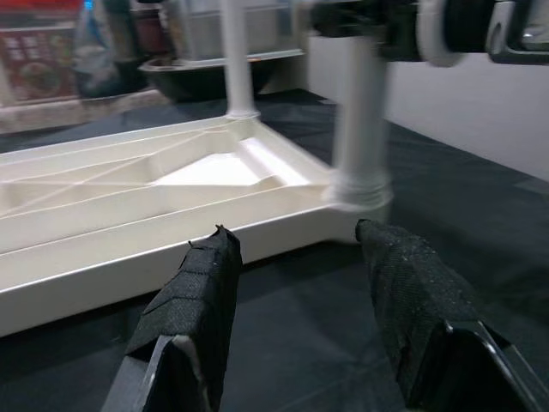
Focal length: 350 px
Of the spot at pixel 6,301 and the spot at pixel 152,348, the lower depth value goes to the spot at pixel 152,348.
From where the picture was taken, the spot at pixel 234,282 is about 3.6 in away.
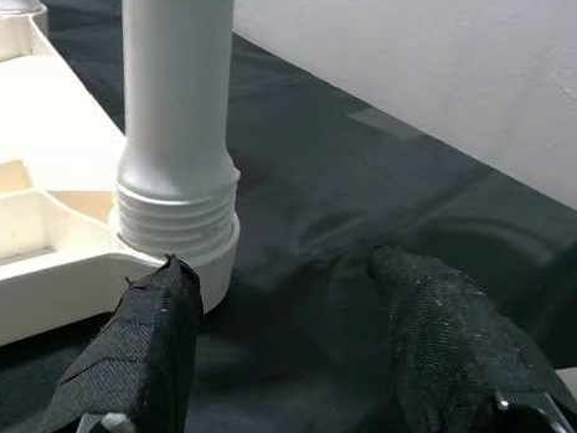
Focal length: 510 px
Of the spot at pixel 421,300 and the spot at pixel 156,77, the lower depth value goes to the spot at pixel 421,300.
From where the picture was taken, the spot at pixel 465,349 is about 2.7 in away.
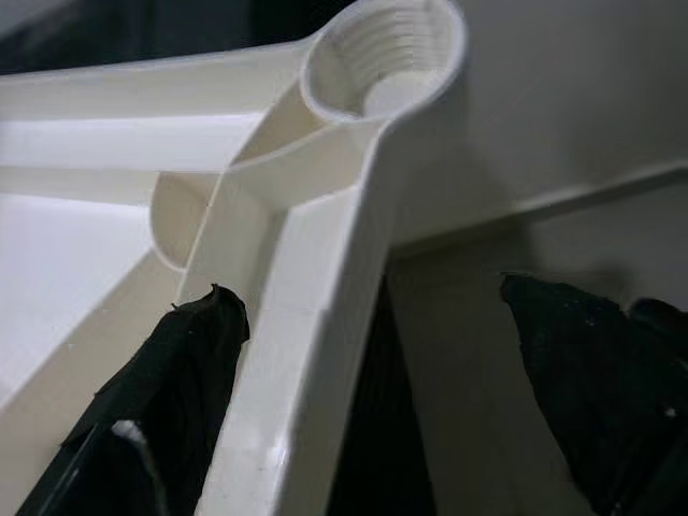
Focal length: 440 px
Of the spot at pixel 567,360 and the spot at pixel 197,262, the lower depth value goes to the spot at pixel 567,360.
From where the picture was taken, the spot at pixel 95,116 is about 9.2 in away.
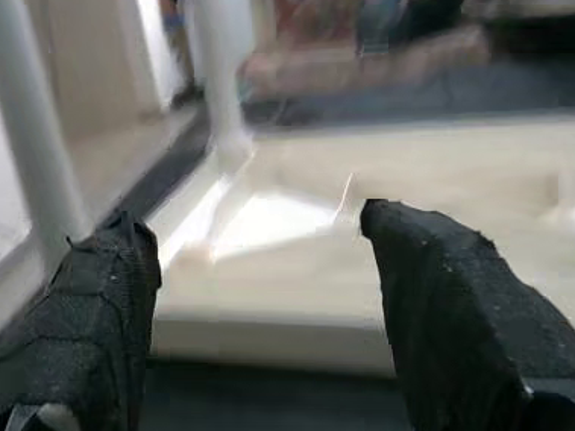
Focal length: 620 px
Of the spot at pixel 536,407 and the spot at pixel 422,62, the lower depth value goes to the spot at pixel 536,407.
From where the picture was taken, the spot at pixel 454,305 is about 3.1 in away.
